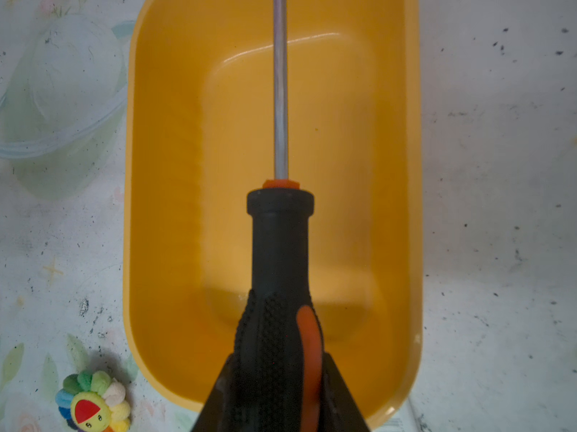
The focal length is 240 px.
what is distance between the screwdriver at (x=279, y=254) and the yellow-orange bin at (x=180, y=187)
[cm] Answer in JSON.
Answer: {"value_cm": 13.2}
what is distance between pixel (x=351, y=224) and pixel (x=181, y=413)
[cm] Answer in JSON.
Answer: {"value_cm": 21.0}
what is distance between pixel (x=183, y=126) and pixel (x=13, y=297)
[cm] Answer in JSON.
Answer: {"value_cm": 29.7}
what is distance between pixel (x=429, y=45) and pixel (x=457, y=148)
[cm] Answer in JSON.
Answer: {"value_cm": 6.8}
Please tell me the depth of pixel (x=429, y=45) as seen from the camera. [cm] Answer in JSON.
Answer: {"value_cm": 16.9}
What's the camera's distance to the yellow-orange bin at (x=180, y=187) (cm)? Answer in JSON.
Answer: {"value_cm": 18.2}
Would pixel (x=564, y=172) be more than 12 centimetres from the camera in this shot? Answer in JSON.
Answer: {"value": true}
